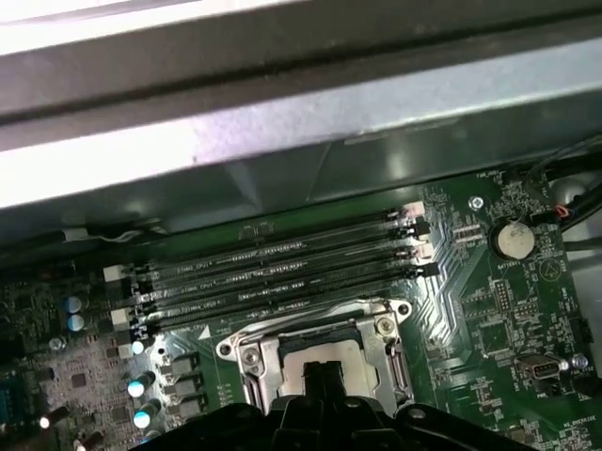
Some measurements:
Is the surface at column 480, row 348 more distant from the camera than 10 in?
no
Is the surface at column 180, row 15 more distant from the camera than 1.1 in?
yes
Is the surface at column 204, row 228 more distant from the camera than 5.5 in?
yes
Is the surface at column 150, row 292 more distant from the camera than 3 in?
yes
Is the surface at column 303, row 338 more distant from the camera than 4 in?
yes
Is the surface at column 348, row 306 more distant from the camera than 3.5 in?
yes
